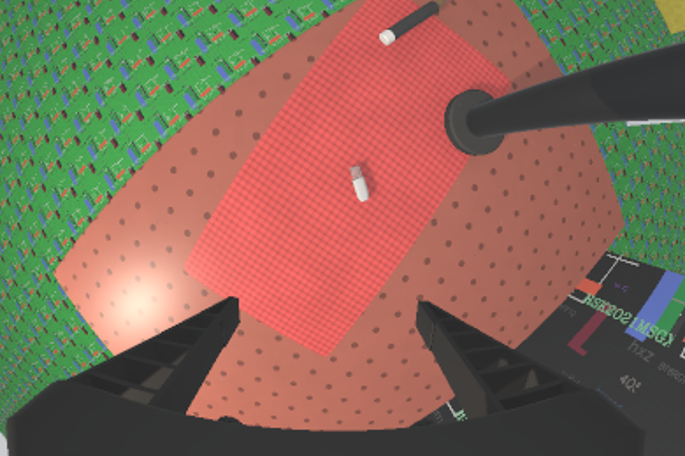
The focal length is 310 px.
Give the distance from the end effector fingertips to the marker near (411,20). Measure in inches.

about 14.9 in

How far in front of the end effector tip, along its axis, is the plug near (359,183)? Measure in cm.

about 24.4 cm

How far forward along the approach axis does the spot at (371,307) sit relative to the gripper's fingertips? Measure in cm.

about 26.1 cm

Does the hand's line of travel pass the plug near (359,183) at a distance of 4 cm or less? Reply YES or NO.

NO

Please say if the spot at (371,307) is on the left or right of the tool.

right

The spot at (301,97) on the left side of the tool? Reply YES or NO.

YES

